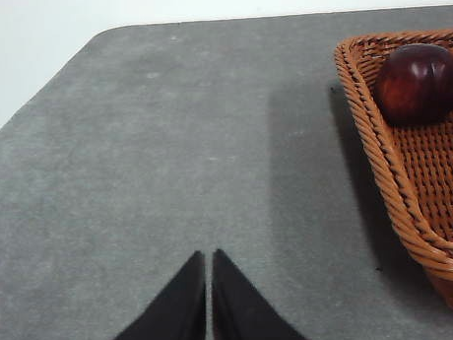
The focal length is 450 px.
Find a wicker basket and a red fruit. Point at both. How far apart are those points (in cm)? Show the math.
Wicker basket: pixel (434, 174), depth ≈ 31.5 cm
Red fruit: pixel (417, 77), depth ≈ 33.9 cm
Gap in the image plane ≈ 7.3 cm
Depth gap = 33.9 − 31.5 = 2.4 cm
Straight-line distance = √(gap in the image plane² + depth gap²) = √(7.3² + 2.4²) = 7.7 cm
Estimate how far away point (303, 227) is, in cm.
29.9
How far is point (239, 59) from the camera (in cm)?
57.5
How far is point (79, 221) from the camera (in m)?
0.326
